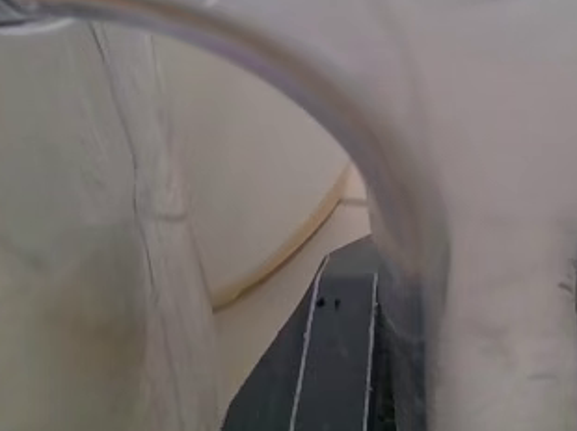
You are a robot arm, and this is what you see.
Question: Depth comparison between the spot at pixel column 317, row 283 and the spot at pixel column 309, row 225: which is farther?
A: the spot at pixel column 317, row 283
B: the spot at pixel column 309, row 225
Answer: B

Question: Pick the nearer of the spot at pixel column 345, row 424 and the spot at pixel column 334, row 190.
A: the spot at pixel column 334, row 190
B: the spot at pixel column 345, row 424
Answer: B

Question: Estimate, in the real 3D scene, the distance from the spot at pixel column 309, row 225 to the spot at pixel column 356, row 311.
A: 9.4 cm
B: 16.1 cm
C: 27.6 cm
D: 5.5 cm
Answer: B

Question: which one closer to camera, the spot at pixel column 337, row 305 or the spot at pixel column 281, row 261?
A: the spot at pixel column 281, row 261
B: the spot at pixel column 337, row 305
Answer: B

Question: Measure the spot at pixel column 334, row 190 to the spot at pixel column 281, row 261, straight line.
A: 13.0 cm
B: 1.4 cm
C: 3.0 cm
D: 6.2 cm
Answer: C

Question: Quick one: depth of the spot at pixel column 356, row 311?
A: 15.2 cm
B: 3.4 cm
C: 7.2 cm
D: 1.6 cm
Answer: C

